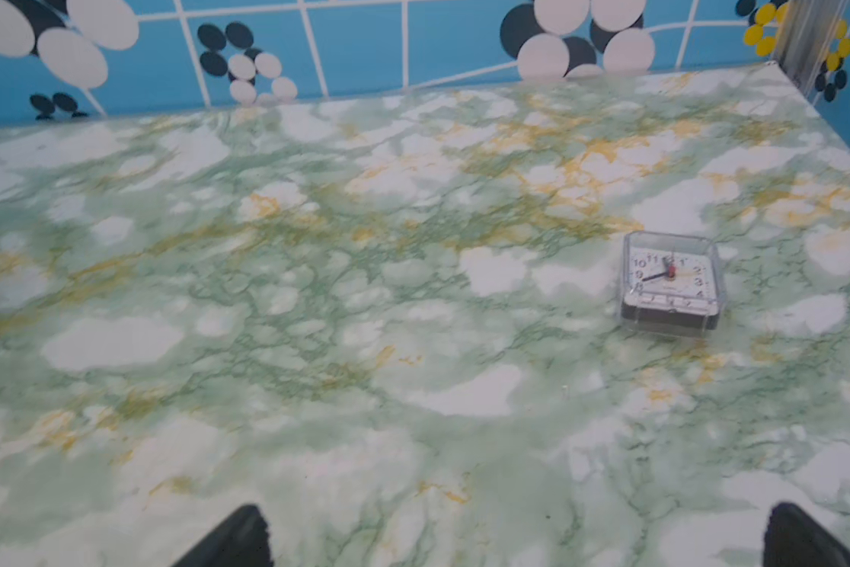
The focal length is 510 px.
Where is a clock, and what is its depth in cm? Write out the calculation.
Pixel: (674, 298)
Endpoints: (621, 280), (722, 288)
Apparent size = sqrt((722 - 621)^2 + (288 - 280)^2) = 101 px
Real size: about 5.8 cm
Depth = focal length * real size / apparent size = 510 * 5.8 / 101 = 29.3 cm
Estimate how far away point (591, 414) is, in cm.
28.1
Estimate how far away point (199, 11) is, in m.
0.47
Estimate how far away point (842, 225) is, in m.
0.37
